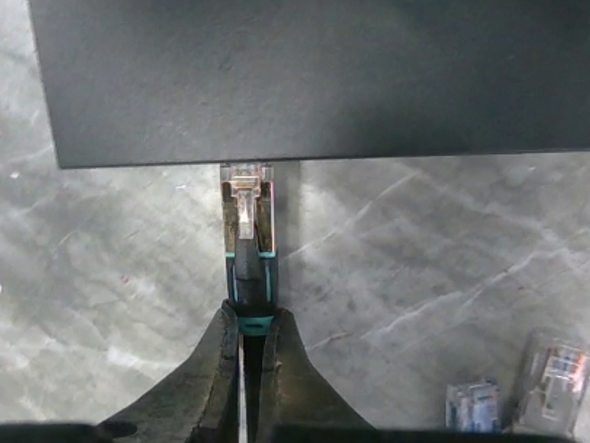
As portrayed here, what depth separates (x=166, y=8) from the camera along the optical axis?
0.104m

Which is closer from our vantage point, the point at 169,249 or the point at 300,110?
the point at 300,110

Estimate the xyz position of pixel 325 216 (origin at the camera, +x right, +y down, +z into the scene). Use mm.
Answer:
(7, -1, 140)

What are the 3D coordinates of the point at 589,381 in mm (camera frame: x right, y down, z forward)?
(72, 39, 139)

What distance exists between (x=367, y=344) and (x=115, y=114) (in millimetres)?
83

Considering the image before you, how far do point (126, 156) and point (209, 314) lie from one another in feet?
0.179

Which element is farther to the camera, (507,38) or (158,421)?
(507,38)

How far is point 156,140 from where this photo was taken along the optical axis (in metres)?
0.112

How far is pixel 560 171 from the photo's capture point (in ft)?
0.418

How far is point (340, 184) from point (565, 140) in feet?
0.168

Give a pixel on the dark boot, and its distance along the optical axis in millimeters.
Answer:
(248, 289), 136 millimeters

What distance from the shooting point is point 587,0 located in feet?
0.312

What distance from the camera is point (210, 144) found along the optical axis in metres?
0.111

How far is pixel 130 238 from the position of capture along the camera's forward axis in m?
0.151

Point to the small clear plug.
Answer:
(248, 198)

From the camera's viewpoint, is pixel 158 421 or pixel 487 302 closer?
pixel 158 421

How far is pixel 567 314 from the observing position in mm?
136

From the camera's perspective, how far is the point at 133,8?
0.105 metres

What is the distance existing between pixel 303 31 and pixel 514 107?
0.126ft
